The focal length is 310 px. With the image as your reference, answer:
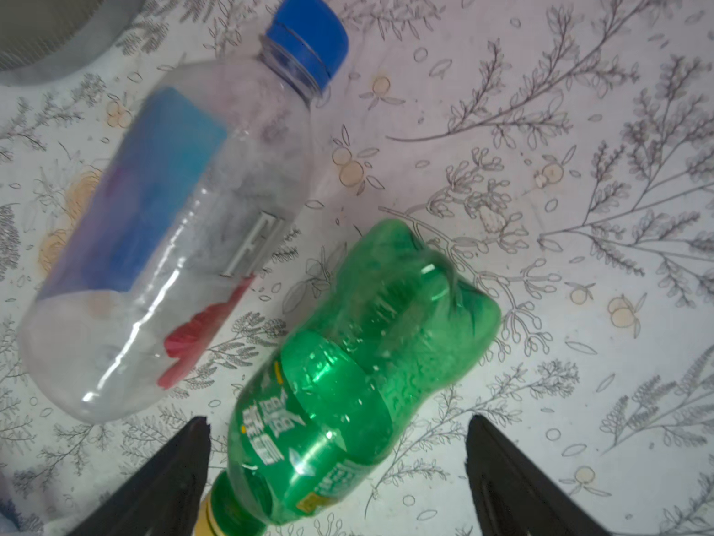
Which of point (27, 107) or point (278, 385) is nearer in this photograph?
point (278, 385)

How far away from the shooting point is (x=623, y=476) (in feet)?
0.516

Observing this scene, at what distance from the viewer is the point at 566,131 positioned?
5.81 inches

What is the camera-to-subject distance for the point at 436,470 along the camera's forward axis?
167mm

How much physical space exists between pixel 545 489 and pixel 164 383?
5.68 inches

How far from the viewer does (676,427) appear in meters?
0.153

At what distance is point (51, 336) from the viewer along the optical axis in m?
0.117

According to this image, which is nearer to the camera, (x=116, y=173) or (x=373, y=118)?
(x=116, y=173)

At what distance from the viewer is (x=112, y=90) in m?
0.171

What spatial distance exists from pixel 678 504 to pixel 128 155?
0.283 m

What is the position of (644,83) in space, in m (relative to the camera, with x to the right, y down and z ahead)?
(0.127, -0.076, 0.143)

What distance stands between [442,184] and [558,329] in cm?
8.6

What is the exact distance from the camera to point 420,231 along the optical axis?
158mm

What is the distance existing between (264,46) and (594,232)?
0.544 feet

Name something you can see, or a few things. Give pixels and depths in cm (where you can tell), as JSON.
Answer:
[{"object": "green bottle", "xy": [357, 373], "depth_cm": 10.4}, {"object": "clear blue-capped bottle", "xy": [171, 239]}]

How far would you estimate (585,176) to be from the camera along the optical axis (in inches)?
5.84

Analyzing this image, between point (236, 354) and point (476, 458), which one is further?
point (236, 354)

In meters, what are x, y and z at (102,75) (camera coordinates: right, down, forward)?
(-0.152, -0.107, 0.171)
